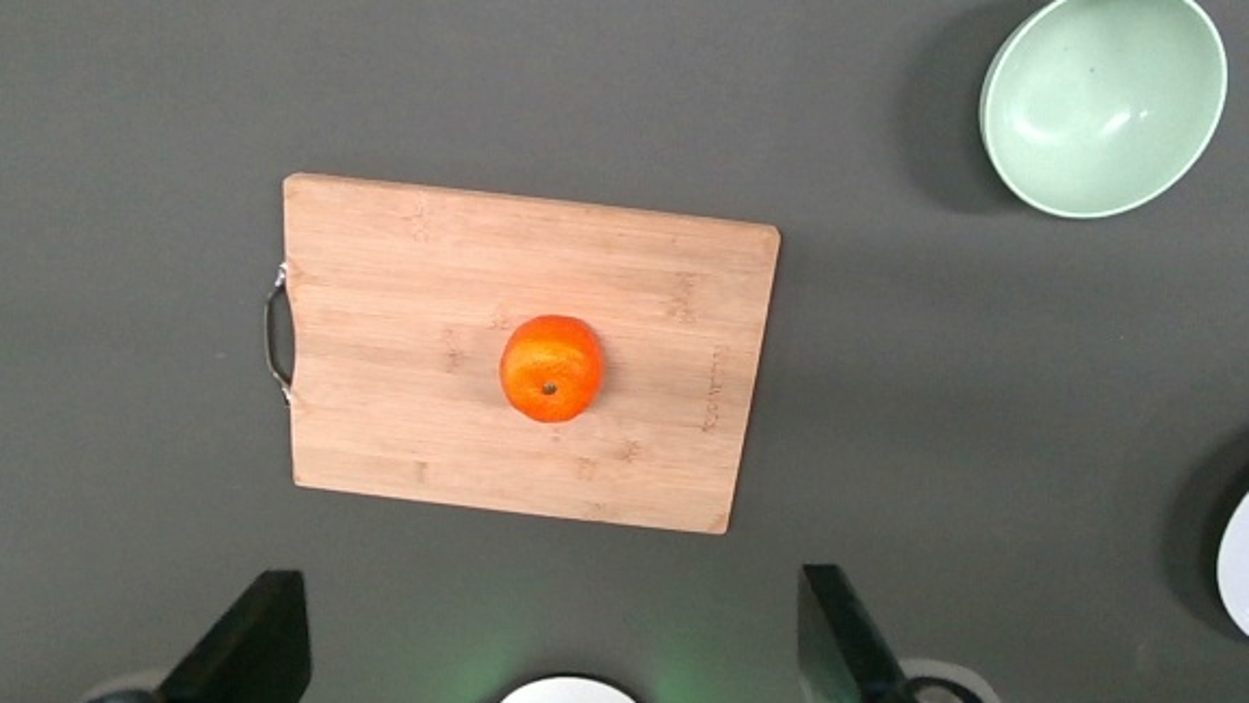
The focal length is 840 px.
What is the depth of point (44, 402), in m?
0.629
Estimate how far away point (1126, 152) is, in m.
0.515
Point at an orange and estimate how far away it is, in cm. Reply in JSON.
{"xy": [551, 359], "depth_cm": 53.4}
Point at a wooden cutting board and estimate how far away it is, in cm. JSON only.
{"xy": [413, 283], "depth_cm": 57.7}
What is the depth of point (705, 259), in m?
0.563
